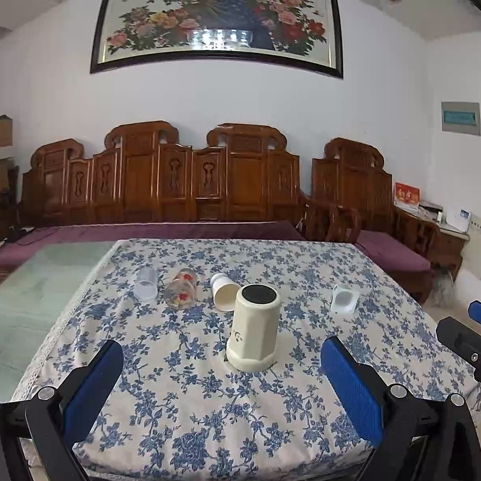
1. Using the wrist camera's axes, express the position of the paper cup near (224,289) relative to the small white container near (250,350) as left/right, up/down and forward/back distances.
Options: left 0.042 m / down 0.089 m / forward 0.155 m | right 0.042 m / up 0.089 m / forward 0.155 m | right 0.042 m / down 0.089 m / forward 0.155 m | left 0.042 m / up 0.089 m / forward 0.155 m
left 0.042 m / up 0.089 m / forward 0.155 m
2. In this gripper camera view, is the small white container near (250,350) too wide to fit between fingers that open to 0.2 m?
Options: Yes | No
No
